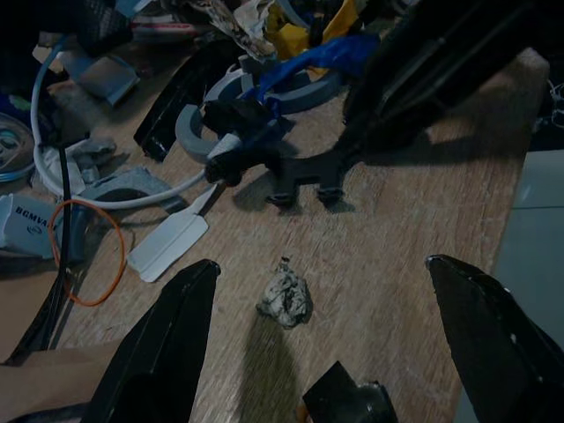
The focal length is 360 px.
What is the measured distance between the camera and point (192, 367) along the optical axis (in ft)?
0.266

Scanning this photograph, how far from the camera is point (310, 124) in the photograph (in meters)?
0.197

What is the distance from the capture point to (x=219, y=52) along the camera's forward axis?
0.749ft

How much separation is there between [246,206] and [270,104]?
0.060 m

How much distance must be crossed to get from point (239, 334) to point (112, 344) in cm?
5.0

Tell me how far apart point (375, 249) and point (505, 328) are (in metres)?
0.073

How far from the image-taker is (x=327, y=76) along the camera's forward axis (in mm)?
202

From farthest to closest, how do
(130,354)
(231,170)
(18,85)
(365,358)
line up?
(18,85) → (231,170) → (365,358) → (130,354)

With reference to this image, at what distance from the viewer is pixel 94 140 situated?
0.698 feet

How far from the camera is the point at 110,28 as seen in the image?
0.236m

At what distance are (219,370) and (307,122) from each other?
133 millimetres

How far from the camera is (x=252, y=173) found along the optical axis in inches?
7.32

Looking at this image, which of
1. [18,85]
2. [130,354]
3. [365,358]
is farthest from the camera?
[18,85]

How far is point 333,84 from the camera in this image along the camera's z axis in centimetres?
20.1

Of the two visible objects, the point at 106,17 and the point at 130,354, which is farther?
the point at 106,17

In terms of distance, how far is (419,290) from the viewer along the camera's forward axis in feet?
0.420

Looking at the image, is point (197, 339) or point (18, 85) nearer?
point (197, 339)

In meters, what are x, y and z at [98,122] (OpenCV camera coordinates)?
(-0.134, -0.066, 0.257)

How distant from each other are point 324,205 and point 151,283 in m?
0.085

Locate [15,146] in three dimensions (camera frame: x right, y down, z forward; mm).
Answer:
(-169, -42, 224)

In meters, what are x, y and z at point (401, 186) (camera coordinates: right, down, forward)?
(0.052, -0.012, 0.162)

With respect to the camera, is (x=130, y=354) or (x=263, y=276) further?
(x=263, y=276)

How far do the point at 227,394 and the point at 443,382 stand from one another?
2.77 inches
